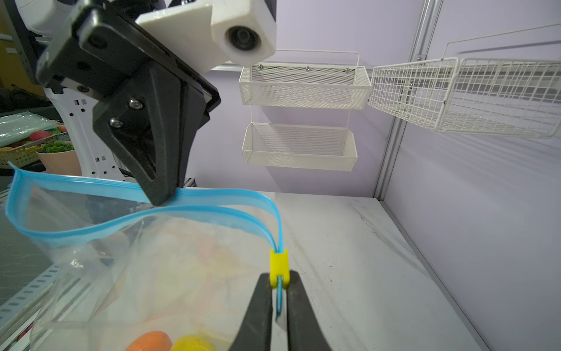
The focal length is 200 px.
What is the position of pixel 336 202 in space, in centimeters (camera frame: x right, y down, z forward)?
(20.7, 10.8, 68.0)

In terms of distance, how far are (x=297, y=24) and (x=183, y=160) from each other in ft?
1.91

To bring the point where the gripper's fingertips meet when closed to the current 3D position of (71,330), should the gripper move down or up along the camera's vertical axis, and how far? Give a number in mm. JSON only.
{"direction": "down", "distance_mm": 201}

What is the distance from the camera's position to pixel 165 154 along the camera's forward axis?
120 mm

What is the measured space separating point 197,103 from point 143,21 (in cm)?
5.3

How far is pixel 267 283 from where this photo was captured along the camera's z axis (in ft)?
0.27

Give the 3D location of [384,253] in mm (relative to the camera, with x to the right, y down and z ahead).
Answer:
(269, 197, 493)

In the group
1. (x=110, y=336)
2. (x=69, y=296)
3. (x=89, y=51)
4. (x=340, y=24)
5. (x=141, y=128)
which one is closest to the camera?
(x=89, y=51)

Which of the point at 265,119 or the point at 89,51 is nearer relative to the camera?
the point at 89,51

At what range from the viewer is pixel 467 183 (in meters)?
0.41

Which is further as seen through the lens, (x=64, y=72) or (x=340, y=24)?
(x=340, y=24)

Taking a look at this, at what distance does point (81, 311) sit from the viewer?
1.167 feet

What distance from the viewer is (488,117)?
0.35 metres

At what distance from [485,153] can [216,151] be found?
71.6 cm

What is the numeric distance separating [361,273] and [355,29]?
0.59m

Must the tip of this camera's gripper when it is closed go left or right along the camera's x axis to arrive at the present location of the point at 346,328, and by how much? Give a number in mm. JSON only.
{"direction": "right", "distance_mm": 124}

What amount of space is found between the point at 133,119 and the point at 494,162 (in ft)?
1.76

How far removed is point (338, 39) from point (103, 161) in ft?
2.11

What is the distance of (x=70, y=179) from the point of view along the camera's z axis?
0.15 meters

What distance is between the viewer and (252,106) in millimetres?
653

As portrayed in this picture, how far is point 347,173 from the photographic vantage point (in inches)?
28.61

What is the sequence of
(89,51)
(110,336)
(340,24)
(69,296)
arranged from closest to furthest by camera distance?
(89,51)
(110,336)
(69,296)
(340,24)

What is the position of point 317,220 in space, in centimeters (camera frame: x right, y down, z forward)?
(12.3, 14.5, 59.4)

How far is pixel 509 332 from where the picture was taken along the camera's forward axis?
1.032 feet

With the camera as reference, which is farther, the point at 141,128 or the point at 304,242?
the point at 304,242

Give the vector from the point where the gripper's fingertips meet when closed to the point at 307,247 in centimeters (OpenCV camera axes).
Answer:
(7.8, 13.6, 40.7)

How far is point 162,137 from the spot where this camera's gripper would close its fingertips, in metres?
0.10
